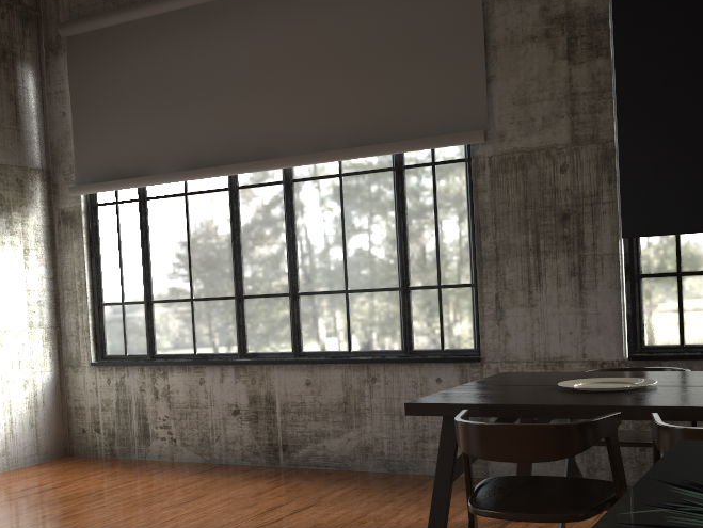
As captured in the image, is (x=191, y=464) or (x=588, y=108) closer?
(x=588, y=108)

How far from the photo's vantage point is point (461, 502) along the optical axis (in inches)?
272

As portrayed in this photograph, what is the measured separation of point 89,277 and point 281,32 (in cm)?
329

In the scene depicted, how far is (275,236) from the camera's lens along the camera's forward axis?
8804 millimetres

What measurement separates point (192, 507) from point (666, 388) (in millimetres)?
3792

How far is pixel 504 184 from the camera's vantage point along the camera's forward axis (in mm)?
7679

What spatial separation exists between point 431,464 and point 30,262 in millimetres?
4638

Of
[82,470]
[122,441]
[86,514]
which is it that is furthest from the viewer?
[122,441]

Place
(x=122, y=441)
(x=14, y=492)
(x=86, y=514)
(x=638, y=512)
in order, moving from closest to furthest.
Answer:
(x=638, y=512) < (x=86, y=514) < (x=14, y=492) < (x=122, y=441)

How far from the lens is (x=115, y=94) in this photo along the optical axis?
9.50 meters

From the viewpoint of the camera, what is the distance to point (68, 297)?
988 centimetres

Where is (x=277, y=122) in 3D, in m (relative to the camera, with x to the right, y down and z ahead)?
(-0.67, -1.28, 8.62)

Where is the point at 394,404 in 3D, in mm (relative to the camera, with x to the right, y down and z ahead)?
(368, 1217, 8128)

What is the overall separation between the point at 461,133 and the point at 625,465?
2.89 m

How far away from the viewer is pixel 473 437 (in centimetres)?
425

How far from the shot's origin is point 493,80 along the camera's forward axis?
7723 mm

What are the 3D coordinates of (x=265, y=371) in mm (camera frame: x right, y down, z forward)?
(-806, 1004, 8742)

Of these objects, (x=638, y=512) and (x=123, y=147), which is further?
(x=123, y=147)

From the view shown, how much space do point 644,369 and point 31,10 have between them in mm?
7190

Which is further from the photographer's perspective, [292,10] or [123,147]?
[123,147]

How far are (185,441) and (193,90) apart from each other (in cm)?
340

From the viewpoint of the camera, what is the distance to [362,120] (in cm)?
823

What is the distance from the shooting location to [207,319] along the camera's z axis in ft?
30.1
